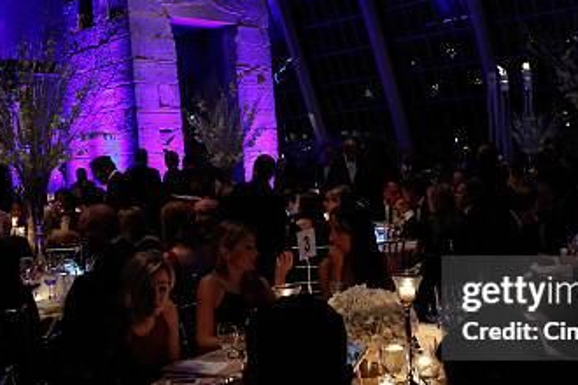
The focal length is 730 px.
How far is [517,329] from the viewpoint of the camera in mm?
2926

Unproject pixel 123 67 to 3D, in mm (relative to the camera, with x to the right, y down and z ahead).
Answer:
(-1928, -1467, 8738)

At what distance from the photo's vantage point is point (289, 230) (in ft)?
24.1

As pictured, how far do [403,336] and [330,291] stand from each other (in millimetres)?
2890

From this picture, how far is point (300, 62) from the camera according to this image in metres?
25.3

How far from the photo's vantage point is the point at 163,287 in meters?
3.28

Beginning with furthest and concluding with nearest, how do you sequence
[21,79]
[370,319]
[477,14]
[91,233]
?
[477,14], [21,79], [91,233], [370,319]

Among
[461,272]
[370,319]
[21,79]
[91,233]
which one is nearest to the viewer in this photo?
[370,319]

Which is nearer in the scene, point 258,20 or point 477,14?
point 258,20

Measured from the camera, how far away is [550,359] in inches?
84.3

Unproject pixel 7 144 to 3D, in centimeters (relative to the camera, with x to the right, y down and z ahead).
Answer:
(-230, -40, 621)

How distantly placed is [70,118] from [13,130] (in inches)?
18.2

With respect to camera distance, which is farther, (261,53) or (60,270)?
(261,53)

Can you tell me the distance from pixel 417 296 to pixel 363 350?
45.1 inches

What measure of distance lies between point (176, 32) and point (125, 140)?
2307 mm

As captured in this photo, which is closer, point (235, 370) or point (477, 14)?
point (235, 370)

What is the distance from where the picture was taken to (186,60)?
10.6 meters

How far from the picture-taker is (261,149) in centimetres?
1008

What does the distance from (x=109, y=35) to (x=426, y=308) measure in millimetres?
6513

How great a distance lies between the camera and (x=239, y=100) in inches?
385

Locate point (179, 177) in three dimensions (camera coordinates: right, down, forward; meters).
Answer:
(-1.17, -0.16, 7.98)

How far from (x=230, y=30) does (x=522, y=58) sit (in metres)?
13.5

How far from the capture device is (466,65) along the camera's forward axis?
2202 cm
